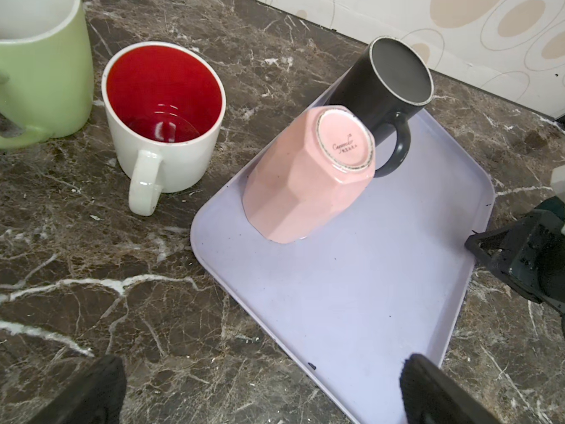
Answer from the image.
The extra depth of pixel [473, 115] over the pink mug at [302, 187] is 30.9 centimeters.
The range from the camera to pixel [84, 339] is 19.3 centimeters.
From the lens, pixel [368, 76] is about 27.5 centimeters away.
The depth offset of pixel [442, 348] relative to pixel [154, 370] is 11.2 centimeters.
A straight line from pixel [512, 0] to the pink mug at [302, 187] would be 50.5 centimeters long.
